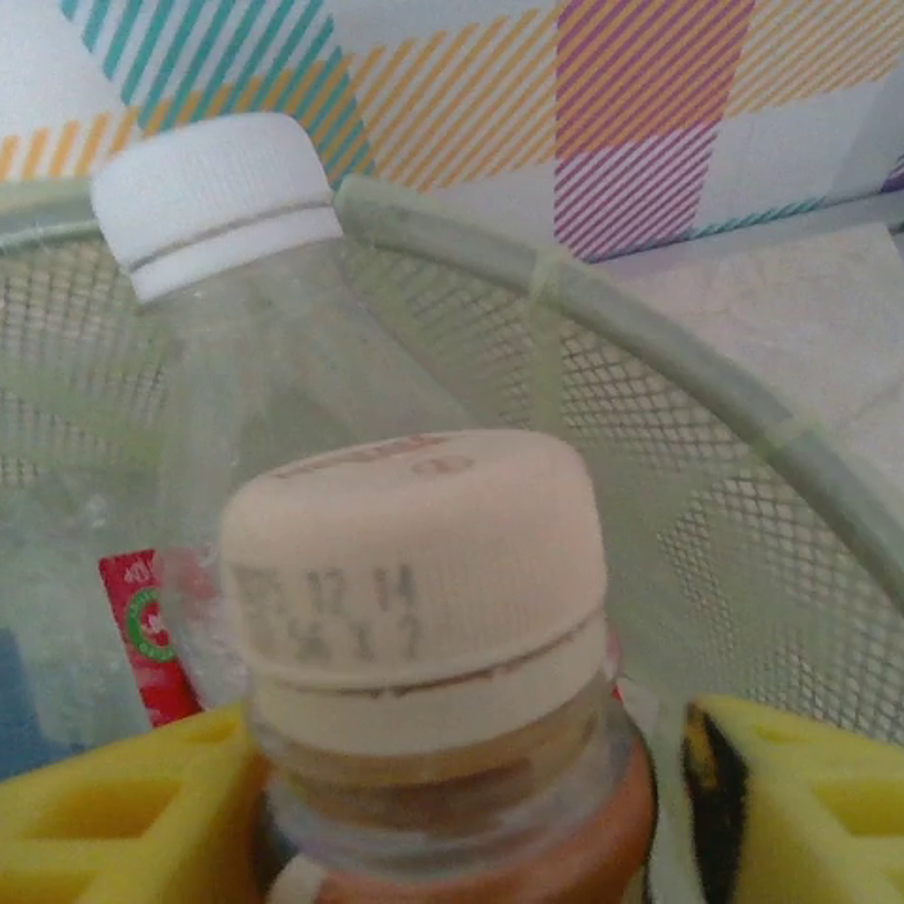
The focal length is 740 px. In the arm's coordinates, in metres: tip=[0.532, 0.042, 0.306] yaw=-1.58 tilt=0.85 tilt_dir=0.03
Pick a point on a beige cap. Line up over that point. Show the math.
Beige cap: at (417, 565)
Where the gripper would land: (494, 733)
Error right in the picture ≈ -0.004 m
Error up in the picture ≈ 0.011 m
Picture right, in the arm's axes = (cos(yaw), sin(yaw)) = (cos(-1.58), sin(-1.58)) = (-0.009, -1.000)
Picture up, in the arm's axes = (-sin(yaw), cos(yaw)) = (1.000, -0.009)
Move = error right × picture right + error up × picture up = -0.004 × (-0.009, -1.000) + 0.011 × (1.000, -0.009) = (0.011, 0.004) m
New position = tip + move = (0.532, 0.042) + (0.011, 0.004) = (0.543, 0.046) m
Length of the move = √(0.011² + 0.004²) = 0.012 m
Lined up before moving (within 0.02 m)? 0.012 < 0.02, so yes
